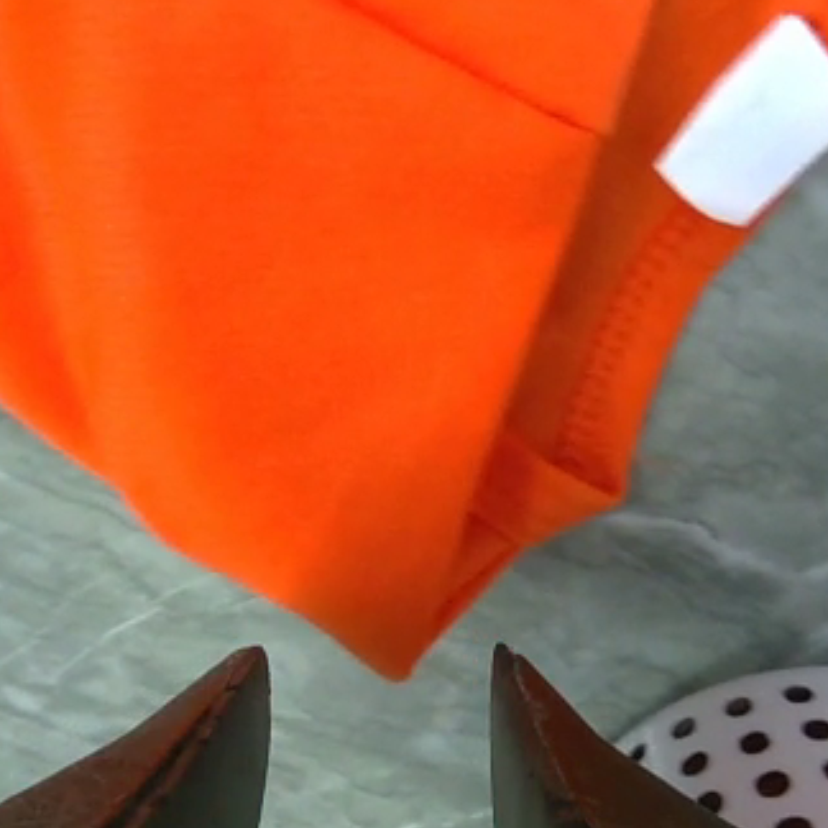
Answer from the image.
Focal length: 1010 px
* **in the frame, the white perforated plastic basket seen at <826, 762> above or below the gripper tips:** below
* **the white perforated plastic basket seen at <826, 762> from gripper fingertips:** 8 centimetres
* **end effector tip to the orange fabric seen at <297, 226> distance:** 6 centimetres
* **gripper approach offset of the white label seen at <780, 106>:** 6 centimetres
